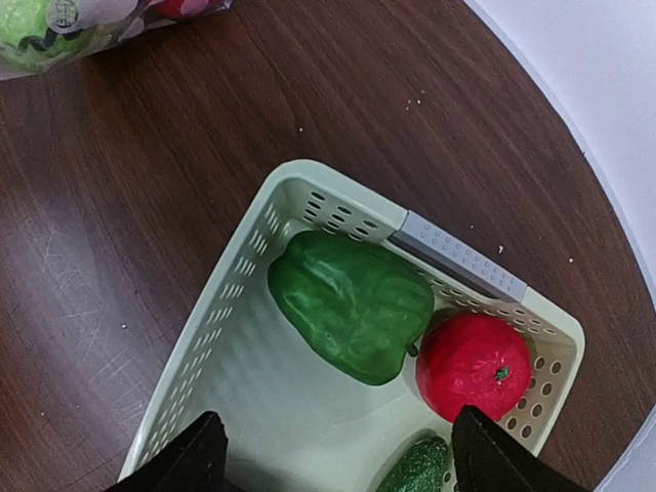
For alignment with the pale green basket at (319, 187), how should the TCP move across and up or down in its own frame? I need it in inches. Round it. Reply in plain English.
In its own frame, the gripper should go toward the pale green basket at (319, 187) by 0 in left and 2 in up.
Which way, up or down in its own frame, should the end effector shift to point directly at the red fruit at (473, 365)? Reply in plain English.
For pointing at the red fruit at (473, 365), the required vertical shift in the tool frame is down.
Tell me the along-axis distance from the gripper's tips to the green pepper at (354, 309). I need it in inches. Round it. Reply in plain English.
In the pointing direction, the distance still to close between the jaws and the green pepper at (354, 309) is 3 in.
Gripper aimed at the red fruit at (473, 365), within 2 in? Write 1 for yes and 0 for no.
0
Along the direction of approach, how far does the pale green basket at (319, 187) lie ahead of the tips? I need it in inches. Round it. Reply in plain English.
In the pointing direction, the distance still to close between the jaws and the pale green basket at (319, 187) is 4 in.
